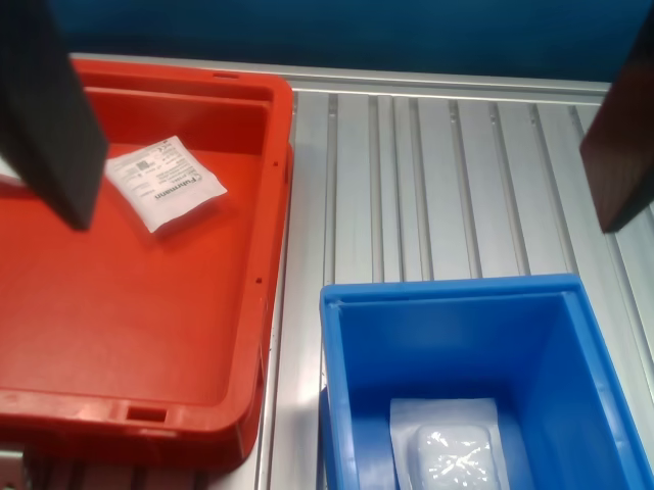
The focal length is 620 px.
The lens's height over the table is 16.8 inches.
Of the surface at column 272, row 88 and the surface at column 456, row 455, the surface at column 272, row 88 is higher.
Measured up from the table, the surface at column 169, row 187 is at 1.2 inches.
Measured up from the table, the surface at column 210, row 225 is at 0.0 inches.
